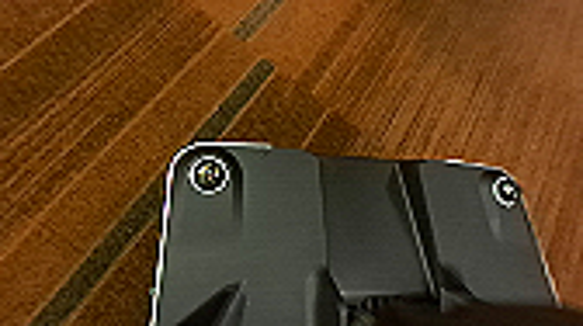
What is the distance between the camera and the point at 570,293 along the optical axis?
37.12 inches

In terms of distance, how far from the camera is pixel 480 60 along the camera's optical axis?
111.2 cm

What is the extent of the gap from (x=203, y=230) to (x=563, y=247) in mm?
1129

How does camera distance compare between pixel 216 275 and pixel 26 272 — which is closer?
pixel 216 275

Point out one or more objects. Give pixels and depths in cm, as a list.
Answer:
- wooden plank floor (390, 78): 98.6 cm

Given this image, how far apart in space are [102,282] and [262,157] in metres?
0.439

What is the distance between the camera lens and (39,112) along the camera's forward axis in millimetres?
679

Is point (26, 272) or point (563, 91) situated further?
point (563, 91)

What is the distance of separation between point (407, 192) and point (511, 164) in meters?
0.674

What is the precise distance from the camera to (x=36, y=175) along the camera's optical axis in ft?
2.120

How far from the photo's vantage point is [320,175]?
0.542m

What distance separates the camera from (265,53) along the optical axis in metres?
0.875

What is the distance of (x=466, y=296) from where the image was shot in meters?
0.484

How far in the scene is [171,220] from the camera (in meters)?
0.421

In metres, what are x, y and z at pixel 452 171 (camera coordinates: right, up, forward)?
(0.299, -0.016, 0.583)

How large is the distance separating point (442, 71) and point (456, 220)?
2.239ft

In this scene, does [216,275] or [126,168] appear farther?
[126,168]

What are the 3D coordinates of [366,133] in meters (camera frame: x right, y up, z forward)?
(0.215, 0.086, 0.909)
